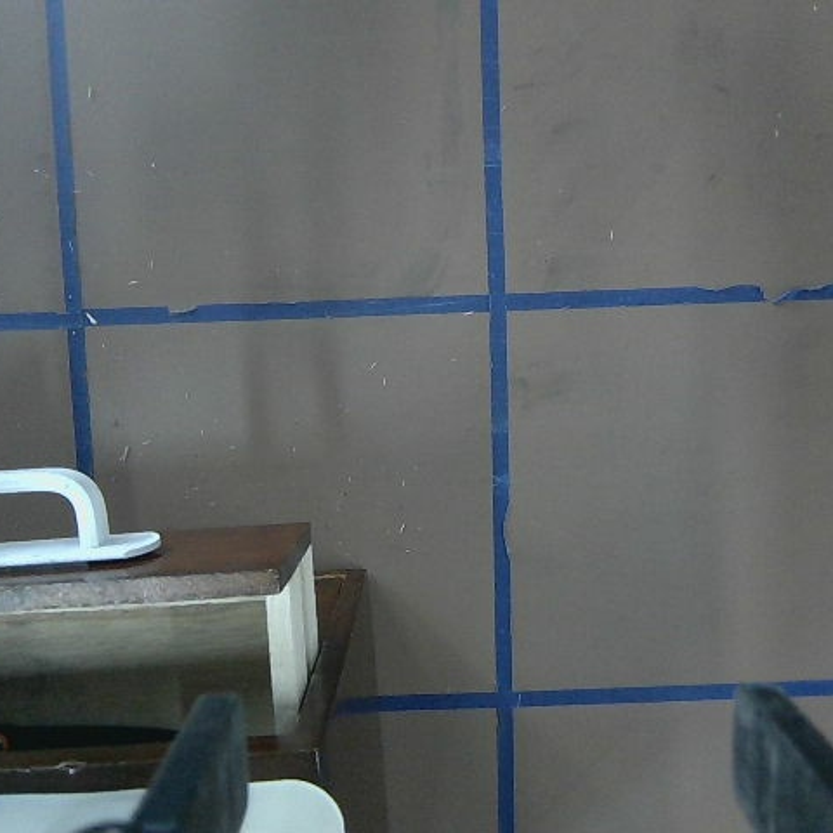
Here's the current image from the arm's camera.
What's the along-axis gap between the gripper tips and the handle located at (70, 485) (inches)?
7.3 inches
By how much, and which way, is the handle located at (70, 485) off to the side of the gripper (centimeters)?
16.6 centimeters left
